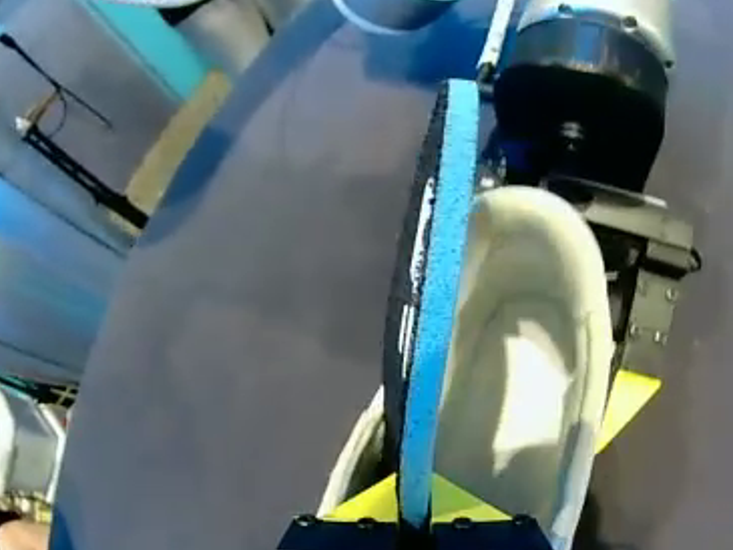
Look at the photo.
Determine whether the spot at 250,99 is located at a distance greater than 81 centimeters from the camera. Reply YES or NO.
NO.
From the camera, how far is the spot at 125,181?
About 204.1 centimeters.
Kindly provide the distance between the spot at 125,181 and the spot at 147,199.
About 33.7 centimeters.
Compute the depth of the spot at 87,133 in camera coordinates.
About 177.6 centimeters.
